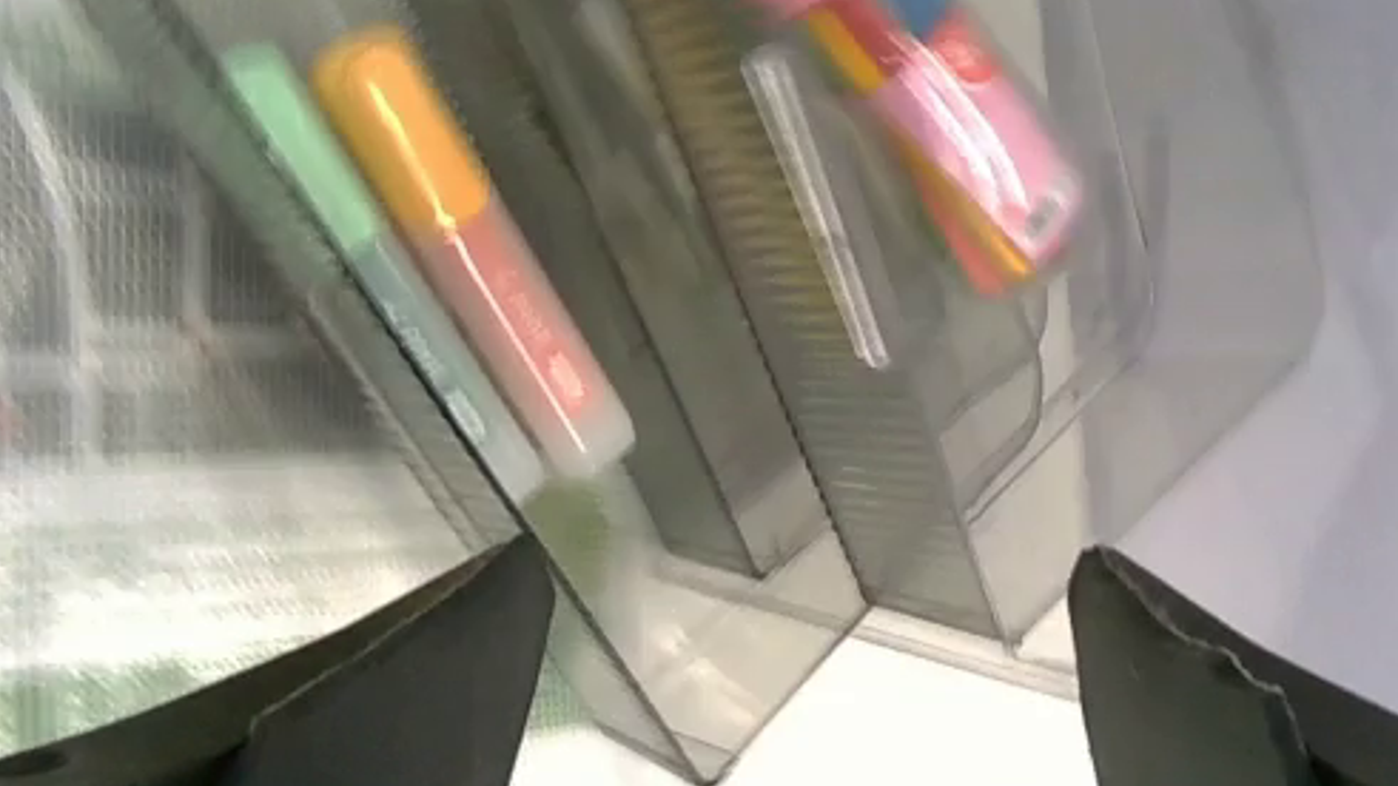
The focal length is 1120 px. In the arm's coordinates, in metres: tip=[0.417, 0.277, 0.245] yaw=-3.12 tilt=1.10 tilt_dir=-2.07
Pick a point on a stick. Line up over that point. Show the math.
Stick: pixel (884, 4)
Going straight down, the gripper lands at: (278, 498)
Gap right in the image: about 0.080 m
Gap up in the image: about 0.115 m
Image right, in the arm's axes = (cos(yaw), sin(yaw)) = (cos(-3.12), sin(-3.12)) = (-1.000, -0.022)
Image up, in the arm's axes = (-sin(yaw), cos(yaw)) = (0.022, -1.000)
Move = gap right * image right + gap up * image up = 0.080 * (-1.000, -0.022) + 0.115 * (0.022, -1.000) = (-0.077, -0.117) m
Target = tip + move = (0.417, 0.277) + (-0.077, -0.117) = (0.340, 0.160) m
Length of the move = sqrt((-0.077)^2 + (-0.117)^2) = 0.140 m
Lined up already (within 0.02 m)? 0.140 >= 0.02, so no
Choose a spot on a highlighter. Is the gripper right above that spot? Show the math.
Highlighter: pixel (471, 246)
Going straight down, the gripper lands at: (278, 498)
Gap right in the image: about 0.021 m
Gap up in the image: about 0.064 m
Image right, in the arm's axes = (cos(yaw), sin(yaw)) = (cos(-3.12), sin(-3.12)) = (-1.000, -0.022)
Image up, in the arm's axes = (-sin(yaw), cos(yaw)) = (0.022, -1.000)
Move = gap right * image right + gap up * image up = 0.021 * (-1.000, -0.022) + 0.064 * (0.022, -1.000) = (-0.020, -0.064) m
Target = tip + move = (0.417, 0.277) + (-0.020, -0.064) = (0.397, 0.213) m
Length of the move = sqrt((-0.020)^2 + (-0.064)^2) = 0.067 m
Lined up (within 0.02 m)? 0.067 >= 0.02, so no
